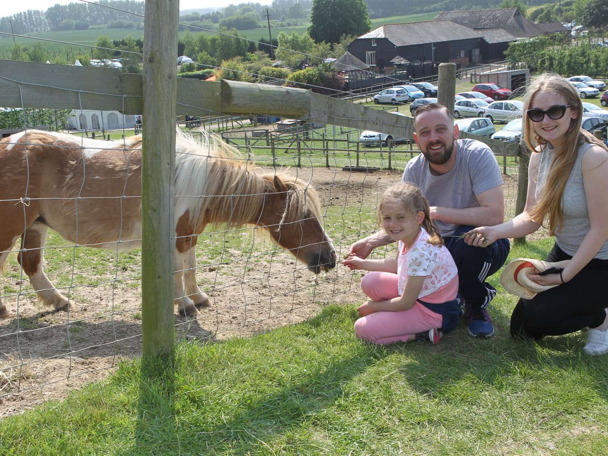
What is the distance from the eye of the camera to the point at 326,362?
3.07 m

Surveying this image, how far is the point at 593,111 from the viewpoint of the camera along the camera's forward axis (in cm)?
2965

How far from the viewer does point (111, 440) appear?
2.32 m

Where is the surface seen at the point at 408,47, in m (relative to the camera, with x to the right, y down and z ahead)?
(12.49, -21.48, 60.32)

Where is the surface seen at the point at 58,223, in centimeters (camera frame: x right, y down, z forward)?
(-221, -4, 457)

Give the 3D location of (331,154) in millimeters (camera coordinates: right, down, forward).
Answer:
(976, -2583, 17887)

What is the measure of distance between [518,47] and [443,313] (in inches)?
2444

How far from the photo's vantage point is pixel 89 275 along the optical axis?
5.29m

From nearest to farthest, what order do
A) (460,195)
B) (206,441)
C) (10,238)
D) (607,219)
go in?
1. (206,441)
2. (607,219)
3. (460,195)
4. (10,238)

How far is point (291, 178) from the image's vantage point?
4629 millimetres

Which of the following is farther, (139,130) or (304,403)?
(139,130)

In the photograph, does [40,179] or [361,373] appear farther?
[40,179]

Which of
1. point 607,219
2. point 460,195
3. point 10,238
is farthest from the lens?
point 10,238

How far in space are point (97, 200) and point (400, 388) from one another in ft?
10.4

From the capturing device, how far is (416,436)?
2.35 meters

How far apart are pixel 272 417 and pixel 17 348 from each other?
2234 millimetres

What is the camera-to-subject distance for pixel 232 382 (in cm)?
278

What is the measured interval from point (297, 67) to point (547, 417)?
47.0m

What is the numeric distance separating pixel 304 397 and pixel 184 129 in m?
2.93

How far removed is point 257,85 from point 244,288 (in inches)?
87.7

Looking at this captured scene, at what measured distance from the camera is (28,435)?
92.0 inches

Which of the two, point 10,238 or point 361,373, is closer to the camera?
point 361,373

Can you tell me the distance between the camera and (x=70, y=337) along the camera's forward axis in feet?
12.8
